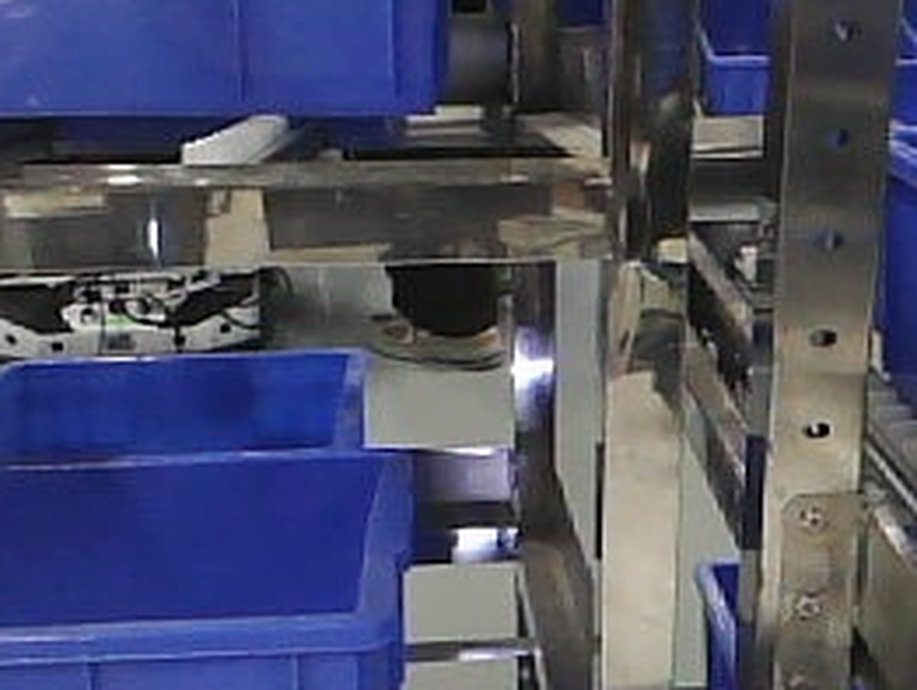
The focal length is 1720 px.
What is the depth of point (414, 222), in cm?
75.8
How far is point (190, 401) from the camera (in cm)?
157.3
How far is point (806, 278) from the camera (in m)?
0.815
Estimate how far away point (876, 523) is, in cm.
86.1
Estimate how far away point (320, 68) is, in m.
1.144
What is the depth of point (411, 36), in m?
1.138
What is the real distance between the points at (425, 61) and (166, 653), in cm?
48.2
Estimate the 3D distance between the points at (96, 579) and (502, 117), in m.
0.549
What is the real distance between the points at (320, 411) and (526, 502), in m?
0.213
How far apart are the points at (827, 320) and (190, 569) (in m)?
0.536
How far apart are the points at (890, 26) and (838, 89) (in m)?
0.035
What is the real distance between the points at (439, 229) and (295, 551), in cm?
46.1
